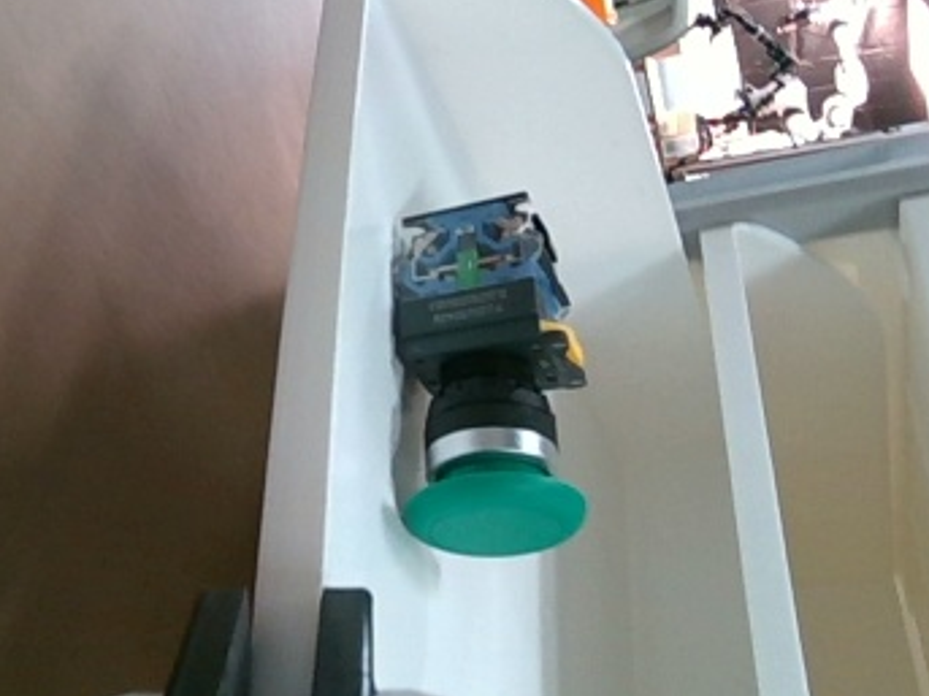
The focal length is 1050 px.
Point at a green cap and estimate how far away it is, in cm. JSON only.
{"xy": [488, 502], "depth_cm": 22.3}
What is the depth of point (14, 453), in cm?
23.4
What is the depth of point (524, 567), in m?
0.312
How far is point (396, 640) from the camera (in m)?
0.227
